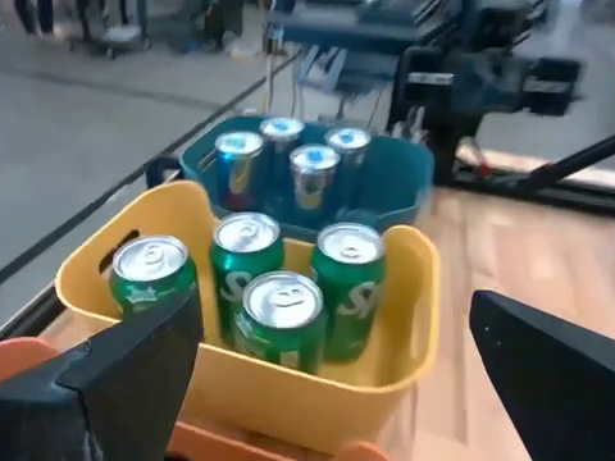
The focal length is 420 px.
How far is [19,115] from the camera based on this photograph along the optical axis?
2837 millimetres

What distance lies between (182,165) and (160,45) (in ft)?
15.28

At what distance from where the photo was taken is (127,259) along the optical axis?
314 millimetres

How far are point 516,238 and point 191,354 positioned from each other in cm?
57.9

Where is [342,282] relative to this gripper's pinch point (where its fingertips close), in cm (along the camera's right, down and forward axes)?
(2.0, 2.1, 22.2)

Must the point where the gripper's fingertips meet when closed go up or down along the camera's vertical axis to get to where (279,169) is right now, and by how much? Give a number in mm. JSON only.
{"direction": "up", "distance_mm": 92}

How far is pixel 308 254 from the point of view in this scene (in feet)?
1.37

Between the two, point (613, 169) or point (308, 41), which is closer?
point (613, 169)

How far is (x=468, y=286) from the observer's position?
19.54 inches

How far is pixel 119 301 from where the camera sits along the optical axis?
11.96 inches

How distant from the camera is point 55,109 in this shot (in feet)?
9.73

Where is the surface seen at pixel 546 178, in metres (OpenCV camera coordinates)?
(0.372, -0.081, 0.648)

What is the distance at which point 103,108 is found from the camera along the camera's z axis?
120.26 inches

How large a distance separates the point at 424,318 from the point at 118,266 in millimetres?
231

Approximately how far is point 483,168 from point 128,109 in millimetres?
2988

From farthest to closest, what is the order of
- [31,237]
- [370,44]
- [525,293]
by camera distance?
[31,237] → [370,44] → [525,293]

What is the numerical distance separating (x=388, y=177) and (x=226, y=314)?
0.30 meters

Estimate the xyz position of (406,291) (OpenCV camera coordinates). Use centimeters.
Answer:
(9.0, 5.5, 37.6)

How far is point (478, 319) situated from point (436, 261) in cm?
24.2

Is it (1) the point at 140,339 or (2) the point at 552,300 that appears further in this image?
(2) the point at 552,300

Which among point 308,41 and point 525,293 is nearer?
point 525,293

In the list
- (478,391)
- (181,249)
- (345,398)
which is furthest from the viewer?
(478,391)

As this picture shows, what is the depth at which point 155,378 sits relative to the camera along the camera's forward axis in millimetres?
78

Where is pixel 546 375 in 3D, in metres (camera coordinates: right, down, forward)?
(0.046, 0.028, 0.079)

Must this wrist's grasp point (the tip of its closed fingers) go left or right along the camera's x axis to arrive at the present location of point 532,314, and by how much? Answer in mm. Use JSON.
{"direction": "right", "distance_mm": 40}

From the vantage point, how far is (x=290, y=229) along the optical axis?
433 millimetres

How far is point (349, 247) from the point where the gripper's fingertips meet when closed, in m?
0.23
